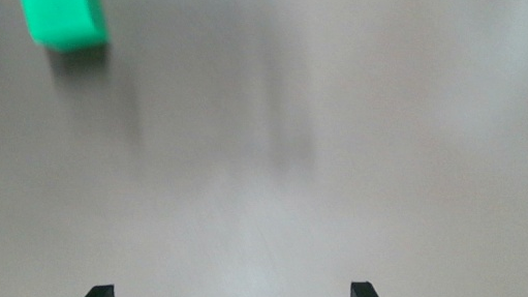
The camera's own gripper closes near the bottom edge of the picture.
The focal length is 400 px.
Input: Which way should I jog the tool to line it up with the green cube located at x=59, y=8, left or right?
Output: For the green cube located at x=59, y=8, it's left.
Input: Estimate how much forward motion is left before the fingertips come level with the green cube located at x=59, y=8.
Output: I'd say 73 millimeters.
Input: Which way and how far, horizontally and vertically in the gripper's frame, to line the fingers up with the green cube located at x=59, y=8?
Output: It's 100 millimeters to the left and 128 millimeters up.
